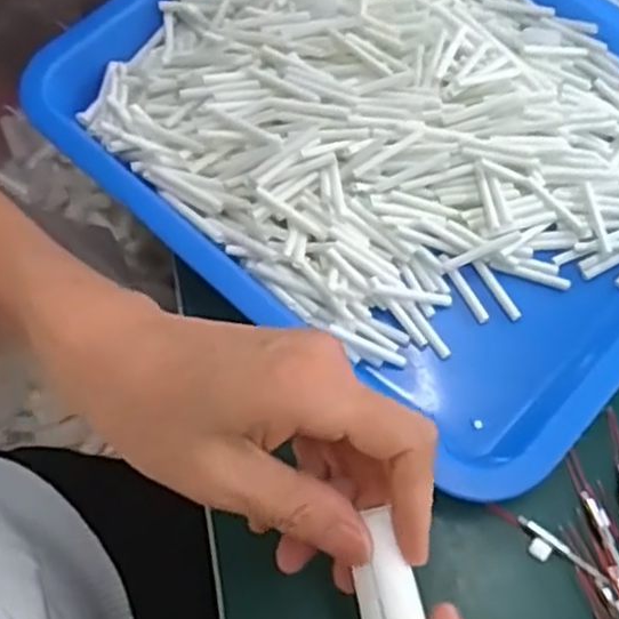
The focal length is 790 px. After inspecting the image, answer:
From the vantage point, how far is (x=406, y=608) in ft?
0.887

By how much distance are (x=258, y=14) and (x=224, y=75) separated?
0.043 m

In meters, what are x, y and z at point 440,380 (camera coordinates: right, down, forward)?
(0.063, 0.034, 0.373)

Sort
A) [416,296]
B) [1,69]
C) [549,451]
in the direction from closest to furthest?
[549,451]
[416,296]
[1,69]

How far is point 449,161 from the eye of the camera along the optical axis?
390 mm

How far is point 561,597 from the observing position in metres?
0.333

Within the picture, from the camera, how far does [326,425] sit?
0.252 metres

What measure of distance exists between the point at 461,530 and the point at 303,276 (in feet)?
0.449

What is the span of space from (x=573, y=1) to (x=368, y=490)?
304 millimetres

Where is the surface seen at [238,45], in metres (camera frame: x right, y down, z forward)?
(-0.036, -0.138, 0.414)

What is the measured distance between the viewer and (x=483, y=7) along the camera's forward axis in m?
0.434

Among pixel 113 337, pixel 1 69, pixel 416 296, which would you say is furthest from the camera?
pixel 1 69

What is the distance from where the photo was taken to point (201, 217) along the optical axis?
15.60 inches

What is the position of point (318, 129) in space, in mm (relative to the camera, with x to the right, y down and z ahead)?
(5, -89, 392)

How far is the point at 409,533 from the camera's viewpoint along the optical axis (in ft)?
0.875

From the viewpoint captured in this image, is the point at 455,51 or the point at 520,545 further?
the point at 455,51

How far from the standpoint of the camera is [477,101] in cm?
39.8

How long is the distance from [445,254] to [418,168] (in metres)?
0.045

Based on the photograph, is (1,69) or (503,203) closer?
(503,203)

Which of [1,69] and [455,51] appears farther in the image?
[1,69]

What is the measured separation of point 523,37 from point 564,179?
0.089 m

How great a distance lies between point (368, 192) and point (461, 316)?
7.7 centimetres

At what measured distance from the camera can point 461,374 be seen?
37.4 cm
